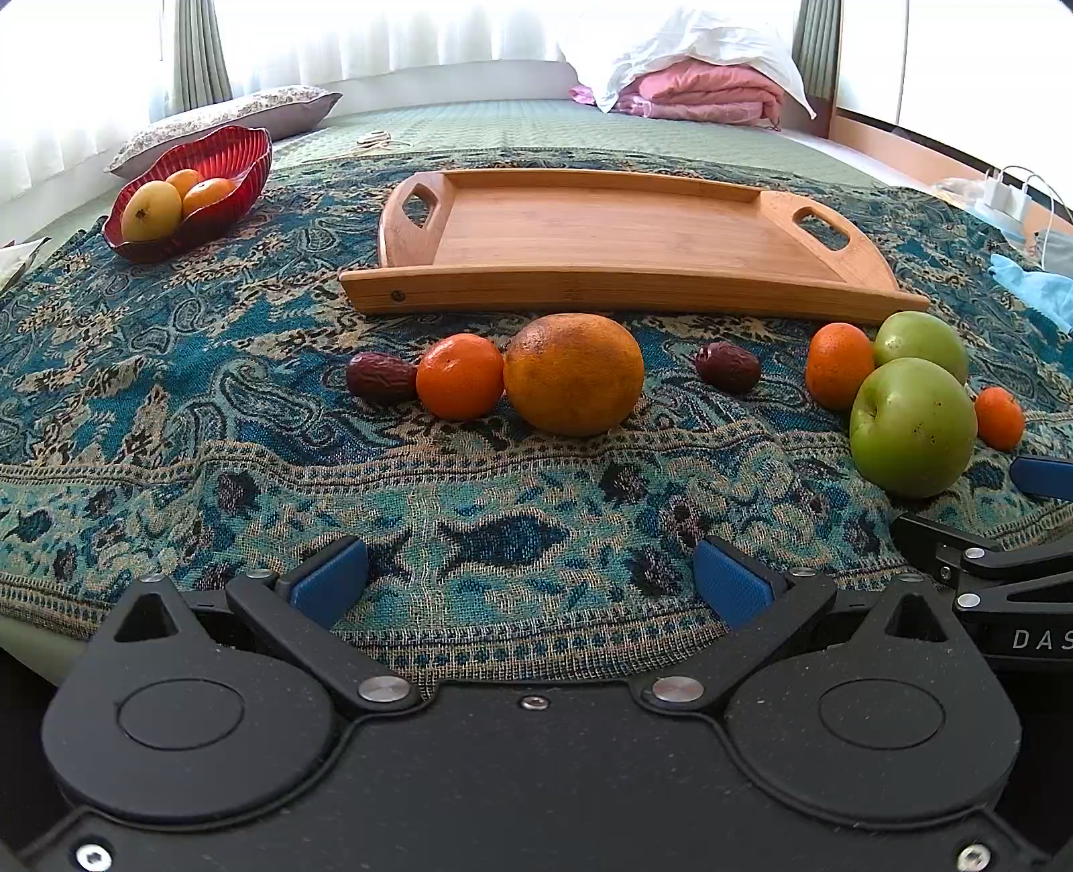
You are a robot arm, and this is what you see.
If the photo were rotated 180 degrees, which side of the big orange at pixel 574,375 would the red date be on, left or right?
a) left
b) right
Answer: b
With zero at the image's left edge, would a horizontal ruler reading at the red date exceed one at the big orange at pixel 574,375?
a) no
b) yes
Answer: a
